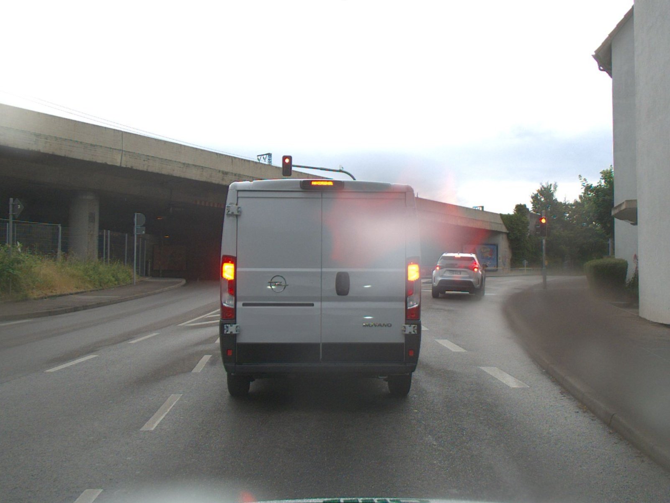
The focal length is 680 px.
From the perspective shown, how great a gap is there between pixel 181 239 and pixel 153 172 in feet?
125

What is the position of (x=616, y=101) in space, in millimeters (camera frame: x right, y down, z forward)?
(11138, -5653, 26644)

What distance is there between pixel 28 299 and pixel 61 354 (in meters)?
11.0

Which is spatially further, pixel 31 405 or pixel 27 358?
pixel 27 358

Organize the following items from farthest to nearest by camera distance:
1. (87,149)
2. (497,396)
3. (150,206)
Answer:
(150,206)
(87,149)
(497,396)

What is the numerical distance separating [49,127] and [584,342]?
27869mm

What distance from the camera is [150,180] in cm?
3890

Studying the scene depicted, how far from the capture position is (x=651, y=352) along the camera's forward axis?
968 cm

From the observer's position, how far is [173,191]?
40.5 meters

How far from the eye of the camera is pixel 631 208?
16746mm

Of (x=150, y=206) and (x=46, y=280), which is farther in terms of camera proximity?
(x=150, y=206)

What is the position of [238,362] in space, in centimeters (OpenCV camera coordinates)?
(-92, 102, 650)

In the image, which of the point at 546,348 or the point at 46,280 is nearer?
the point at 546,348

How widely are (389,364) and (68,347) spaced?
22.5 ft

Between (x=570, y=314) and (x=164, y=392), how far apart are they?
1095cm

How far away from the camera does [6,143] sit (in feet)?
98.7

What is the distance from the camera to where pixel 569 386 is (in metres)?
7.99

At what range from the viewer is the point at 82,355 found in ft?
34.0

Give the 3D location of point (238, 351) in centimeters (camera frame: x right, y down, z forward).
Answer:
(-95, 93, 660)

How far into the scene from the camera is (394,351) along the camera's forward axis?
6635mm

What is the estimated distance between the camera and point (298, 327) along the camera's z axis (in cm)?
664

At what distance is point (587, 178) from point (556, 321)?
70.8 ft

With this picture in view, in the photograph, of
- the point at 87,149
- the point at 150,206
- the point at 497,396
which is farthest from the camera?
the point at 150,206
